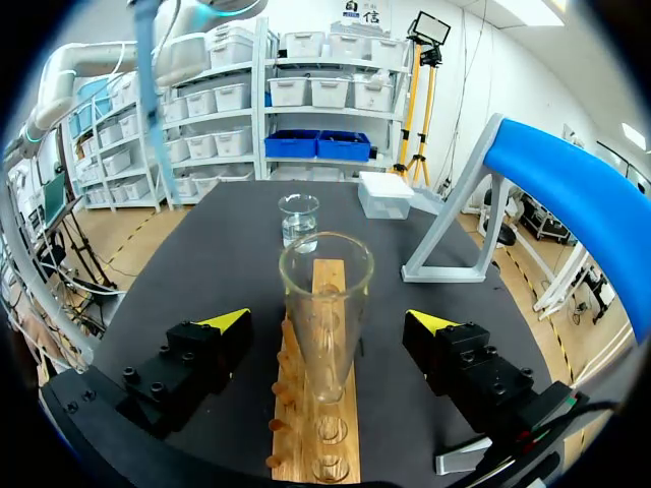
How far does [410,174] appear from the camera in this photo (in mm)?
2051

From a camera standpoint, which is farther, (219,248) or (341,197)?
(341,197)

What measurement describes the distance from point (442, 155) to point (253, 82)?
2.066 meters

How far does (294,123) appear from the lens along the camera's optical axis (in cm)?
197.4

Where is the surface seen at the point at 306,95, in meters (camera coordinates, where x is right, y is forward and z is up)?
(-0.181, 1.411, 1.112)

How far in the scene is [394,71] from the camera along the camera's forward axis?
4.135 ft

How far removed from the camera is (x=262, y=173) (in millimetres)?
1750

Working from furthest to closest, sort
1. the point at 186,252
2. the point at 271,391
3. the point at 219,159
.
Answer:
the point at 219,159, the point at 186,252, the point at 271,391

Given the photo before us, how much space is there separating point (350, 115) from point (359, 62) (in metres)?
0.738

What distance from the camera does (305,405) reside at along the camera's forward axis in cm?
15.6

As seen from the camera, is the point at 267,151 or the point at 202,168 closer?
the point at 267,151

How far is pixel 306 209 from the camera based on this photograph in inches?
13.73

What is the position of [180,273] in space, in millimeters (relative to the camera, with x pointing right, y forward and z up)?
(-255, 299, -63)

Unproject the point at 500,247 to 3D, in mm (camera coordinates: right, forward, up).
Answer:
(1784, 1713, -110)

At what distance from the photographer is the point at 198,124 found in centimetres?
185.1

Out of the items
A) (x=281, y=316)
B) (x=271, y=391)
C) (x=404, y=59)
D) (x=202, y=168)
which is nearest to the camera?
(x=271, y=391)

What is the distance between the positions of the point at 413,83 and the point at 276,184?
1.356 meters

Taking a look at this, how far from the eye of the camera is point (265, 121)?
61.88 inches

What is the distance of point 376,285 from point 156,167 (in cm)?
281.1

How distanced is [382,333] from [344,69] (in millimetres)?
2011

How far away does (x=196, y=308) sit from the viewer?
251mm

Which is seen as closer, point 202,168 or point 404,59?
point 404,59

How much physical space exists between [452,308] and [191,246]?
469 millimetres
